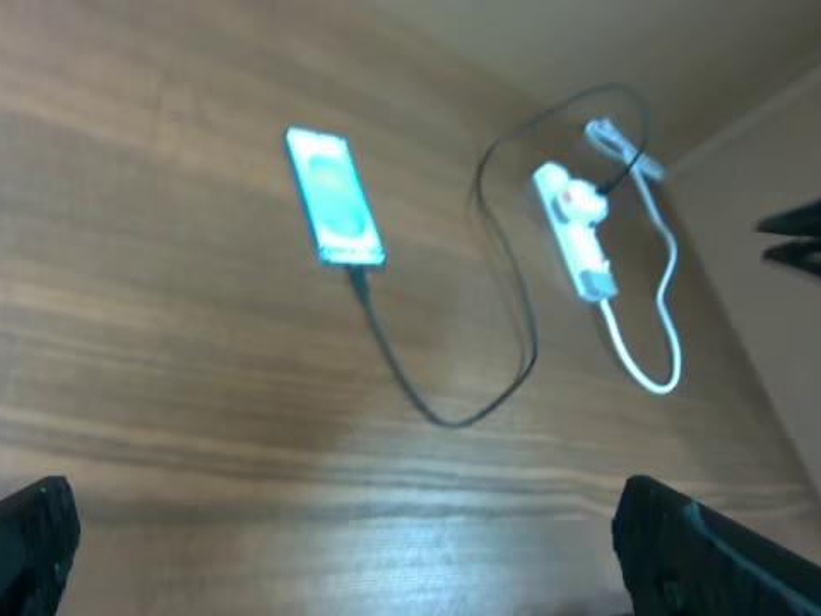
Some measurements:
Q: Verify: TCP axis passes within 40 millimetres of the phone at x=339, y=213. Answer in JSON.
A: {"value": false}
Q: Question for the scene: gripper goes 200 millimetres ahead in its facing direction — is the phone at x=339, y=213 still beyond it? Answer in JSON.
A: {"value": true}
